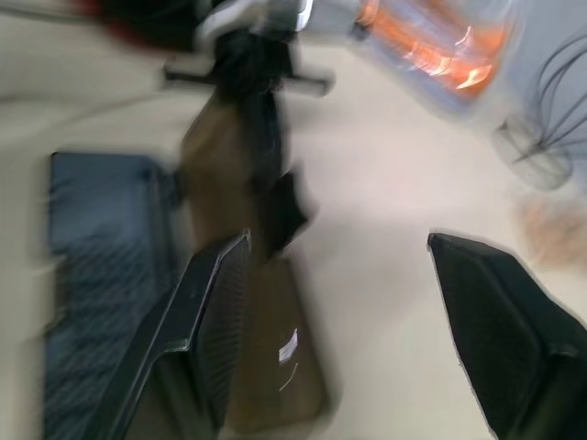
If you measured from the camera, how much farther would the surface at (x=17, y=407) be than the surface at (x=526, y=289)? A rough figure will do. Answer: I'd say 11 cm.
How distant is the surface at (x=458, y=260) from the surface at (x=17, y=407)? A rough figure will do. Answer: 21 cm or so.
Which one is closer up, the surface at (x=458, y=260) or the surface at (x=142, y=262)? Answer: Looks like the surface at (x=458, y=260).
